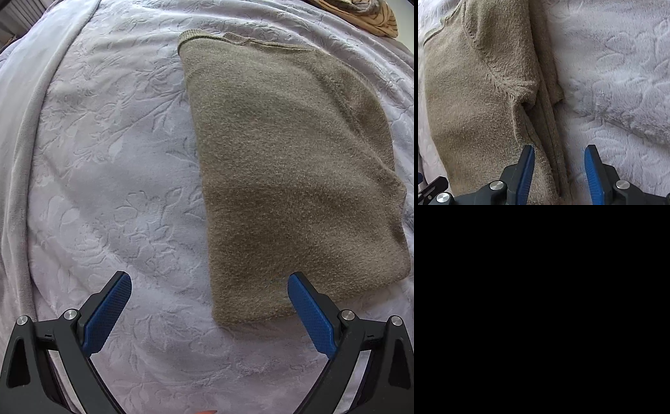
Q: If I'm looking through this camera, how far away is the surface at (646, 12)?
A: 0.113 m.
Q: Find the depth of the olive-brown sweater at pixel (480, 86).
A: 0.182 m.
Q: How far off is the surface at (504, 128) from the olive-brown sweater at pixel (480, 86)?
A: 0.052 m.
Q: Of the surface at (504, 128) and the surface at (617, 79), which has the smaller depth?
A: The surface at (617, 79).
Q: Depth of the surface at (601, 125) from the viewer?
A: 0.141 m.
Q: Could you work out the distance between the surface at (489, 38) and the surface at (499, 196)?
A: 0.152 m.
